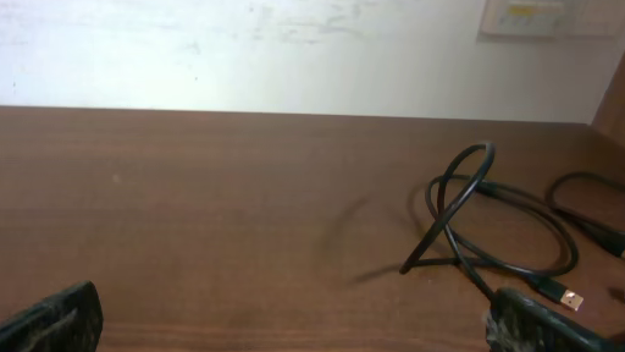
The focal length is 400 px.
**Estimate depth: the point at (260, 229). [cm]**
38.1 cm

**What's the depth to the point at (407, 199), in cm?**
44.4 cm

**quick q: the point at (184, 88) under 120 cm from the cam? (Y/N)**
Y

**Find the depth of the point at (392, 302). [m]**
0.319 m

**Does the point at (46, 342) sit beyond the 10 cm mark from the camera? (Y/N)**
N

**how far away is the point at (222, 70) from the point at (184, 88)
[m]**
0.065 m

